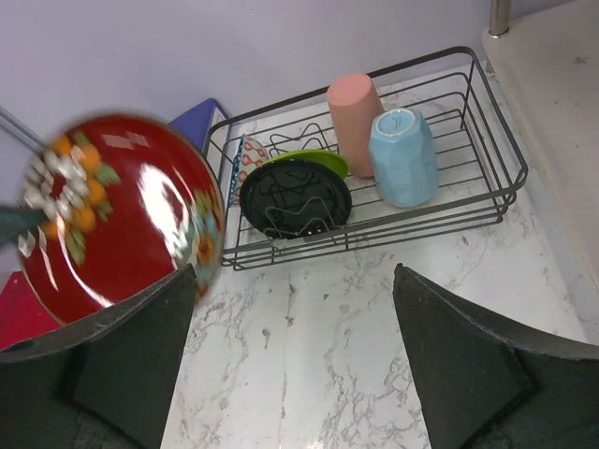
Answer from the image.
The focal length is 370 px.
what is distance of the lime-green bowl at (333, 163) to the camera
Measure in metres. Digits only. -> 0.485
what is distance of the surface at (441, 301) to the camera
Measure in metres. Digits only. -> 0.103
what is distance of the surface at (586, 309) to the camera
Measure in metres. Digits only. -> 0.375
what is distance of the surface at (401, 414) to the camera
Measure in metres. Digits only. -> 0.385
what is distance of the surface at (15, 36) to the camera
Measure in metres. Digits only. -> 0.641
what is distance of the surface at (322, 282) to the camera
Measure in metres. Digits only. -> 0.503
